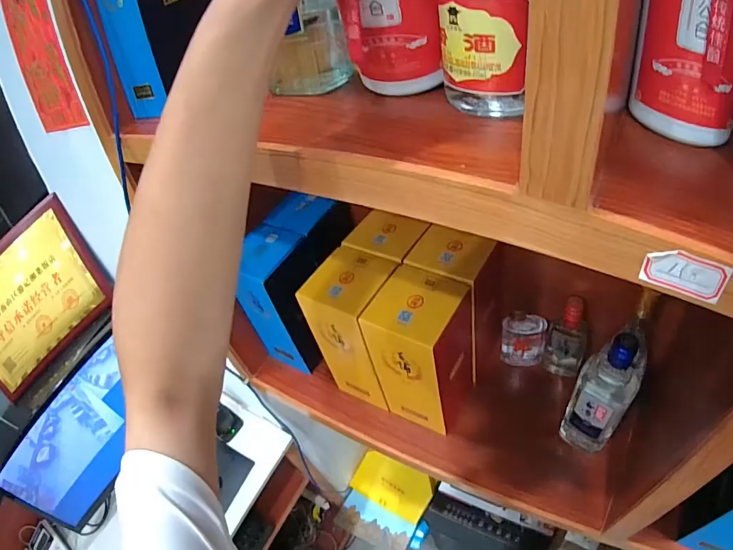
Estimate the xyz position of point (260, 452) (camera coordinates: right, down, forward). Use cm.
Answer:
(-24.8, 37.5, 89.2)

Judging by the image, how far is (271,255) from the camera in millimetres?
613

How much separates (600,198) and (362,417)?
1.923 feet

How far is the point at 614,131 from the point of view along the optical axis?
23.4 cm

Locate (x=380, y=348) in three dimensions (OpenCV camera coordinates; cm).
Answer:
(1.6, 8.7, 51.9)

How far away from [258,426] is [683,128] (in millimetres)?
952

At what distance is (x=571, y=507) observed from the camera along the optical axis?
0.48 metres

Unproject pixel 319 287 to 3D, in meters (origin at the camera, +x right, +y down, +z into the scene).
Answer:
(-0.059, 0.015, 0.548)

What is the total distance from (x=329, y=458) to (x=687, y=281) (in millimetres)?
1149

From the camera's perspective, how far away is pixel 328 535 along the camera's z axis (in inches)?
54.71

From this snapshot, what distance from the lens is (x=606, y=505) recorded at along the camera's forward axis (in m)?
0.48

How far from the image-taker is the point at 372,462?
129.0 cm

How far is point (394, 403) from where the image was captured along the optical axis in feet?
2.01

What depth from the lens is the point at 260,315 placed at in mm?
665

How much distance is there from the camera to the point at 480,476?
0.57 metres

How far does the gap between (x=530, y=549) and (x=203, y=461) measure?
98.9 cm

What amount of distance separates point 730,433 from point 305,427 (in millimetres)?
953
